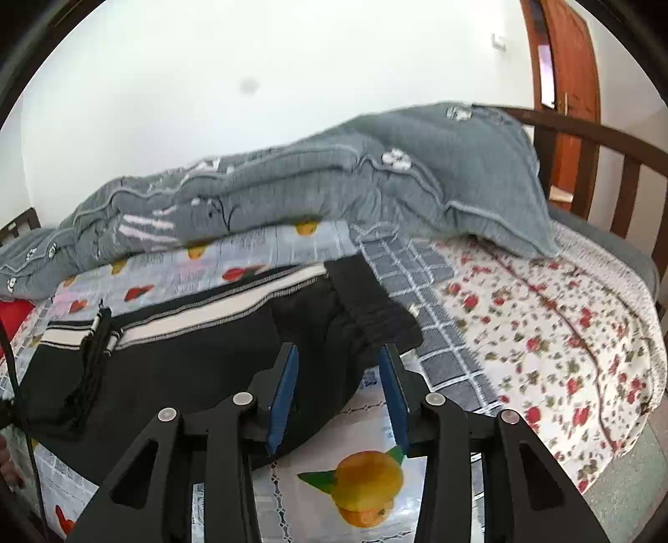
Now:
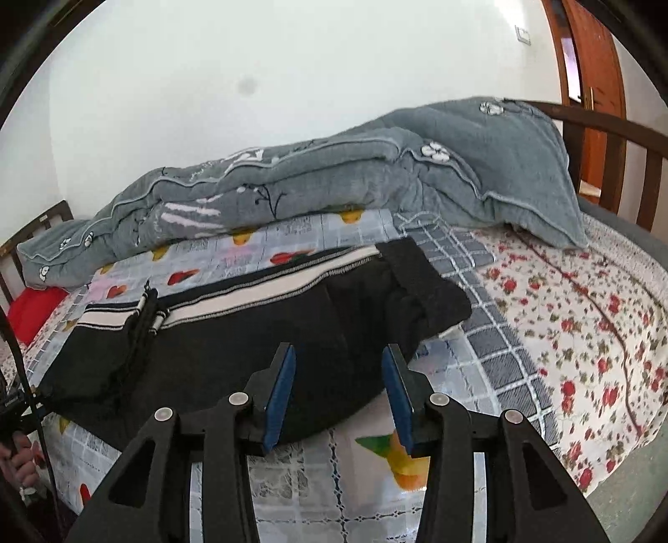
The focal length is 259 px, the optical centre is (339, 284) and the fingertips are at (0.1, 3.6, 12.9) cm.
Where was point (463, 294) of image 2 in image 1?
[412, 318]
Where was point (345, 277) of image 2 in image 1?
[290, 300]
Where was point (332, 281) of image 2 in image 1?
[277, 303]
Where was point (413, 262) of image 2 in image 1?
[359, 284]
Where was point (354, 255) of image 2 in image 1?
[301, 275]
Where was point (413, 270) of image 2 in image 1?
[359, 293]
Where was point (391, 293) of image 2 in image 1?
[335, 318]
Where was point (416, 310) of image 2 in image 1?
[360, 336]
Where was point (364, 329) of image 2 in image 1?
[307, 358]
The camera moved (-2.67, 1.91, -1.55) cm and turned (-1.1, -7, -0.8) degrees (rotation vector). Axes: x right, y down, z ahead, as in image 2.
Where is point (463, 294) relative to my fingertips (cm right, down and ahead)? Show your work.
Match in image 1: (412, 318)
Lens distortion: small
Corrected for the turn = (412, 318) rotated by (1.1, 7, 0.8) degrees = (447, 316)
Disparity in y = 316 - 294 = 22 px
Pixels from centre = 316 - 284 = 32 px
Depth = (focal length × move down - pixels from centre × move ahead) / disparity = (259 × 1.91 - 32 × (-1.55)) / 22 = (494.69 - (-49.6)) / 22 = 544.29 / 22 = 24.7 cm
Right of the camera ≈ 12.9 cm
Down from the camera ≈ 1.0 cm
Offset = (right, down, depth) - fingertips = (12.9, 1.0, 24.7) - (0.1, 3.6, 12.9) = (12.8, -2.6, 11.8) cm
If I closed now, would that point be between the fingertips? no
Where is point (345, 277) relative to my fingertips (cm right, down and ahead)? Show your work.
Match in image 1: (290, 300)
Lens distortion: small
Corrected for the turn = (290, 300) rotated by (1.1, 7, 0.8) degrees = (322, 294)
Disparity in x = 322 - 345 = -23 px
Pixels from centre = 322 - 339 = -17 px
Depth = (focal length × move right - pixels from centre × move ahead) / disparity = (259 × (-2.67) - (-17) × (-1.55)) / (-23) = (-691.53 - 26.35) / (-23) = -717.88 / (-23) = 31.2 cm
Right of the camera = (x - centre x) × depth / focal length = (345 - 339) × 31.2 / 259 = 0.7 cm
Down from the camera = (y - centre y) × depth / focal length = (277 - 284) × 31.2 / 259 = -0.8 cm
Offset = (right, down, depth) - fingertips = (0.7, -0.8, 31.2) - (0.1, 3.6, 12.9) = (0.6, -4.4, 18.3) cm
If I closed now, would that point be between the fingertips? no
